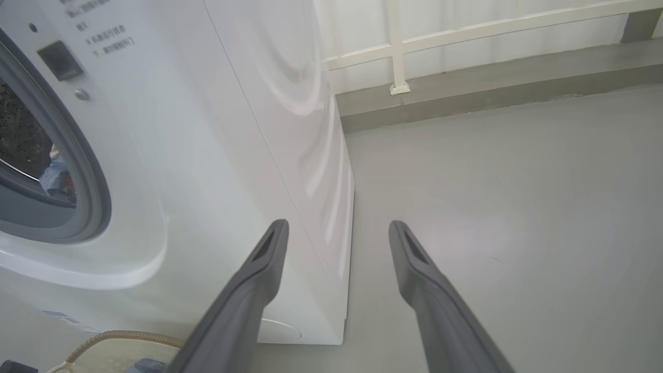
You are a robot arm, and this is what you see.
How far away does the point at <447, 67> sit from the point where this was shot?
=> 105.0 centimetres
How far away does the point at <360, 186> sit from the point where this was shot?
=> 74.7 centimetres
How far away does the point at <252, 199> sit from the point where this was shot?
=> 20.2 centimetres
How far away does the point at <181, 173> sit from the point where this was shot?
=> 19.1 centimetres
How far away does the point at <571, 147> sit from the point where this was shot?
=> 64.2 centimetres
